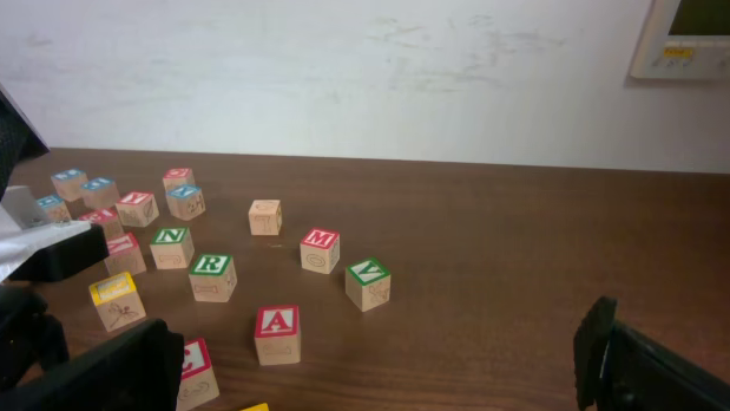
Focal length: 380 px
> Of point <718, 311> and point <566, 369>, which has the smaller depth?
Point <566, 369>
> Which lies at the greater depth: point <244, 258> or point <393, 74>?
Point <393, 74>
> In the actual world, point <718, 311> is how far from point <298, 66>?
~553 mm
> Tell me the distance between point <566, 369> and point <244, 258>.
~305 mm
> Order point <646, 80> and point <83, 287> by distance to the camera: which is closest?
Point <83, 287>
> depth of point <298, 66>
~561 mm
> Say how far point <83, 287> is from point <646, 80>.
~730 mm
